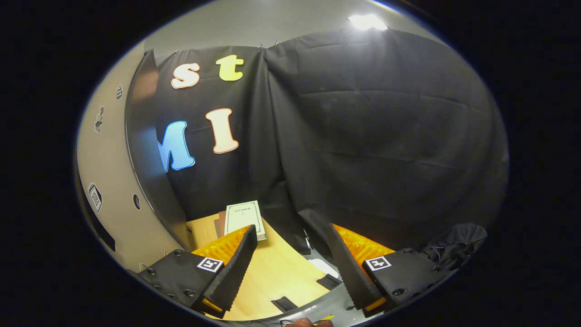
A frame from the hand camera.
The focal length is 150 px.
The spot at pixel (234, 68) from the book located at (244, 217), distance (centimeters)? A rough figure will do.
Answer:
108cm.
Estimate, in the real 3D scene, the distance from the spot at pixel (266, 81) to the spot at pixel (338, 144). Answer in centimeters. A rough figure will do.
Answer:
72cm.
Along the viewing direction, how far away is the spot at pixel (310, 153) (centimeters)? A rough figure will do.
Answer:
81cm.
